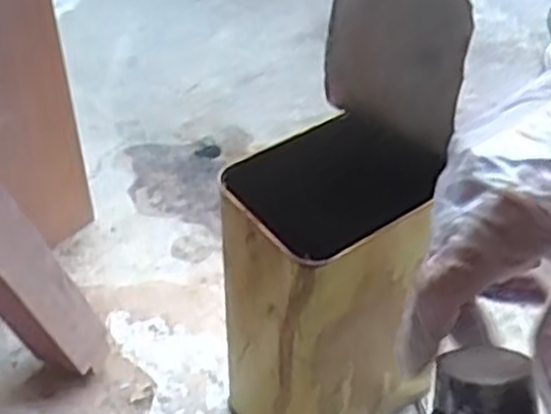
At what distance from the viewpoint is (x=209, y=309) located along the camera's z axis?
76.5 cm

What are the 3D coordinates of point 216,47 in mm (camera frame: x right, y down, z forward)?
(-75, -202, 1023)

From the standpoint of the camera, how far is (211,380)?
0.704 m

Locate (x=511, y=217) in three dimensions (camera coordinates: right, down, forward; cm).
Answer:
(8.7, 0.4, 29.3)

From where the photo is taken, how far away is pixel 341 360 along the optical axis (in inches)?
21.67

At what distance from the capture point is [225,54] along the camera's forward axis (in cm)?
101.9

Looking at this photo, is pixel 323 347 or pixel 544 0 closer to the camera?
pixel 323 347

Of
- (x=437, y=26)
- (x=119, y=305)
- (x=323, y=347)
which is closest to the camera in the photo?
(x=437, y=26)

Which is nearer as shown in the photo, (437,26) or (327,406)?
(437,26)

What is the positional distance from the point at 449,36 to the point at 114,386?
1.373 feet

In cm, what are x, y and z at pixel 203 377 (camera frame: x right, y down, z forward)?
(-6.4, 15.2, 70.5)

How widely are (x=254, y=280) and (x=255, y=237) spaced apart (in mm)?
39

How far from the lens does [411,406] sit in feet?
2.237

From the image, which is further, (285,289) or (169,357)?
(169,357)

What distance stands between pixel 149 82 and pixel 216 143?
128 mm

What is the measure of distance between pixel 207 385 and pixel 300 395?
165 millimetres

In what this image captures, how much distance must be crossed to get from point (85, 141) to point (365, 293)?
517 mm

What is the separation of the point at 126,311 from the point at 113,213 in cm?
13.2

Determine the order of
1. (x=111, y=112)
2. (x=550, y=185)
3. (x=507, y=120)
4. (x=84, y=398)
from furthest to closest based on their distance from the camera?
1. (x=111, y=112)
2. (x=84, y=398)
3. (x=507, y=120)
4. (x=550, y=185)

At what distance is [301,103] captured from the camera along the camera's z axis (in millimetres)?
970

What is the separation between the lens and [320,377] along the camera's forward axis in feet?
1.797

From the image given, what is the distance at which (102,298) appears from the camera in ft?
2.488

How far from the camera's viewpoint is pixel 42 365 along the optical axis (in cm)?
70.2
